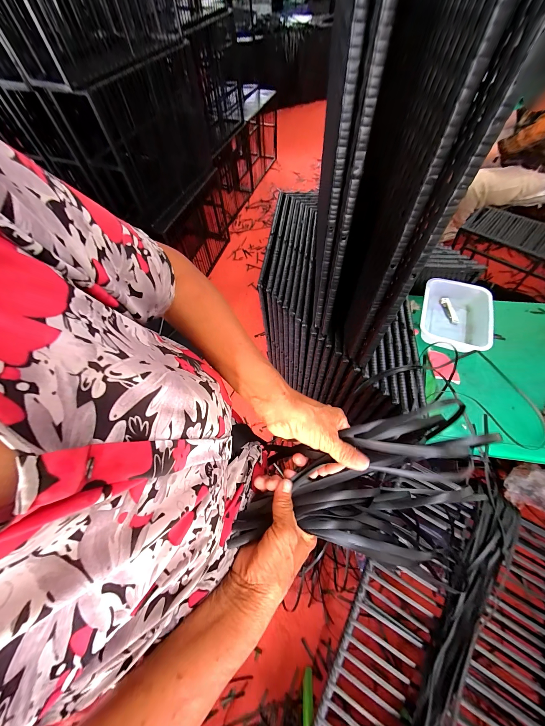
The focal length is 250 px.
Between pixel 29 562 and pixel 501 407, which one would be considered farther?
pixel 501 407

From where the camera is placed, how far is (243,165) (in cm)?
234.0

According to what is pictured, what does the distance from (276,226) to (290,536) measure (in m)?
1.083

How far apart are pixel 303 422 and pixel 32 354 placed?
0.215 meters

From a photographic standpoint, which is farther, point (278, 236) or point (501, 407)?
point (278, 236)

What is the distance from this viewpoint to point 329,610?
890mm

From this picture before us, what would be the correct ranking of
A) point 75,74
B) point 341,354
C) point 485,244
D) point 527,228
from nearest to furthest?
point 341,354
point 75,74
point 527,228
point 485,244

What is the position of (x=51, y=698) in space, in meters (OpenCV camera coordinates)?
(-0.129, 0.196, 0.147)

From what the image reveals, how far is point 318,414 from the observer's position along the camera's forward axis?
271 mm

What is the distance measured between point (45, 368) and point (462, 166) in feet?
1.421

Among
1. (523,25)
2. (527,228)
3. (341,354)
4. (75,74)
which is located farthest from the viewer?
(527,228)

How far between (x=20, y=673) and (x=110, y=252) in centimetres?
27.3

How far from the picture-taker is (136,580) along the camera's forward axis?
0.599 ft

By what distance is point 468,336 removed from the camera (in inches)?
34.02

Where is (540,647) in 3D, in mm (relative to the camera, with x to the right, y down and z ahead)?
(552, 586, 518)

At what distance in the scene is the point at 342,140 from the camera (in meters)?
0.372

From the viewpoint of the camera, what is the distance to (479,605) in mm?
528

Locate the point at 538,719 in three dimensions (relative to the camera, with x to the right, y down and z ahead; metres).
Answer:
(0.497, 0.666, 0.469)

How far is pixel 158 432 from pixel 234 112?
2901mm

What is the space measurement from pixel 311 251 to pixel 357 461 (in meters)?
0.870

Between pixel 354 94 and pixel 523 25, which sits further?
pixel 354 94

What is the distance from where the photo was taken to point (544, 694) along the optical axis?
48.6cm

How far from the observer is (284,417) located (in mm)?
269
